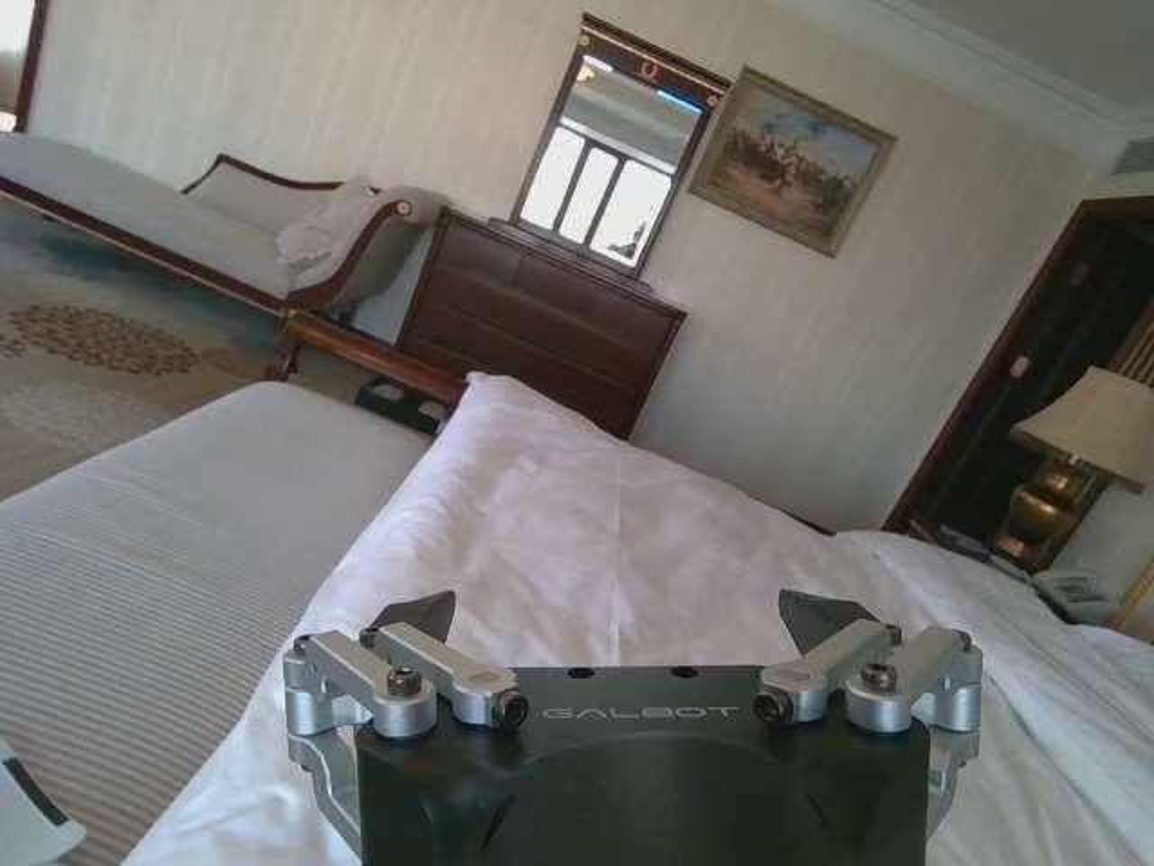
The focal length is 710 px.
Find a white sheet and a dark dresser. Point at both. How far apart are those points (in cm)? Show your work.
White sheet: pixel (586, 551), depth ≈ 106.9 cm
Dark dresser: pixel (507, 302), depth ≈ 315.6 cm
Gap in the image plane ≈ 85.5 cm
Depth gap = 315.6 − 106.9 = 208.7 cm
Distance = √(gap in the image plane² + depth gap²) = √(85.5² + 208.7²) = 225.5 cm
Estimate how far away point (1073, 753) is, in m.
1.106
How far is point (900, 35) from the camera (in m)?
3.236
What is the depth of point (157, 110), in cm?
339.4
